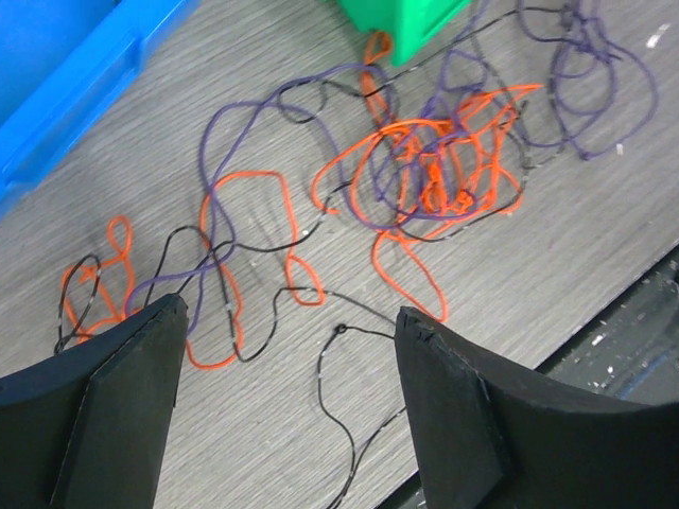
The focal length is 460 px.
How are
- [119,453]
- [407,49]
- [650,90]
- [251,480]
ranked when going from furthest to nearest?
[650,90] → [251,480] → [407,49] → [119,453]

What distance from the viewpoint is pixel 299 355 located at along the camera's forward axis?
0.857 ft

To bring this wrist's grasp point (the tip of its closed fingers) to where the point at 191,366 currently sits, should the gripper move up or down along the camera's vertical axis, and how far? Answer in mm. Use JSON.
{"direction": "down", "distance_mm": 41}

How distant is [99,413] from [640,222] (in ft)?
1.31

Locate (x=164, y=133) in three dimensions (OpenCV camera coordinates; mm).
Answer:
(-88, -61, 223)

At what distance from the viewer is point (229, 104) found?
235mm

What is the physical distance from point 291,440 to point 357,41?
23.2 centimetres

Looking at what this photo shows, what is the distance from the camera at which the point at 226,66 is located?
0.23 metres

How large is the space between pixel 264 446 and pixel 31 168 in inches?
7.30

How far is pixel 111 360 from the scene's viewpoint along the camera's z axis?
0.09 m

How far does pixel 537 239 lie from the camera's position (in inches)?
12.86

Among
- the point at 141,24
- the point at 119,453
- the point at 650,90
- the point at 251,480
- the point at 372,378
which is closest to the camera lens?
the point at 119,453

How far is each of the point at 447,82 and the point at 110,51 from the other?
19.8cm

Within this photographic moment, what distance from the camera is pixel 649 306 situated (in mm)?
377

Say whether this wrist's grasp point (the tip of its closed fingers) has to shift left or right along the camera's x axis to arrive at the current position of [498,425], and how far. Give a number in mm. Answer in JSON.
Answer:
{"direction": "right", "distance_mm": 42}

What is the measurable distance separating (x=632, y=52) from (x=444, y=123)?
0.18m

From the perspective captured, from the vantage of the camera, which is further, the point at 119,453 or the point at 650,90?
the point at 650,90

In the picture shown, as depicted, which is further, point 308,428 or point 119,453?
point 308,428

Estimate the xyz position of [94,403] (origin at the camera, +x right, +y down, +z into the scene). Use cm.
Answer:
(-4.4, 2.7, 7.8)

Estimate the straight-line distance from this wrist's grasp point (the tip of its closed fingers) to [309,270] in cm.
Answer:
11.2

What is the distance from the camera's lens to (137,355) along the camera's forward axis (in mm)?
99

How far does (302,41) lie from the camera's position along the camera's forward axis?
0.25 metres

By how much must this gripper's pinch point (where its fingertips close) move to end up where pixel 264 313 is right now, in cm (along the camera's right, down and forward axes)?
(-2.5, 1.4, 10.3)

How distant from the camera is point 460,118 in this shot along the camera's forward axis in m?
0.29

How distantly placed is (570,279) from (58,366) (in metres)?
0.34

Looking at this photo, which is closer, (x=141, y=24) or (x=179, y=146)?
(x=141, y=24)

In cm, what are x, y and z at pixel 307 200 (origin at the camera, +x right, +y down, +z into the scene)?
(-1.9, -3.0, 25.6)
